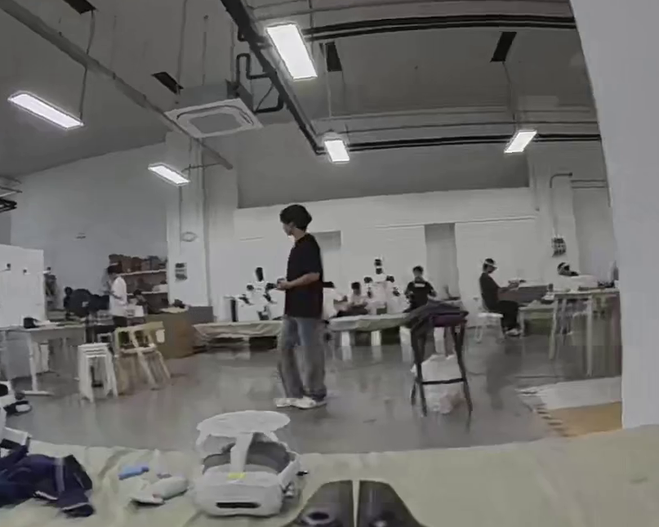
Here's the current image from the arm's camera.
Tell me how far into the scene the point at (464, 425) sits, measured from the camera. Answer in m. 2.783
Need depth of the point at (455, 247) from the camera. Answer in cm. 782.7
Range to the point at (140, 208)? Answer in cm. 862.2
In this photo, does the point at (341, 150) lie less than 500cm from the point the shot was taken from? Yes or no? No
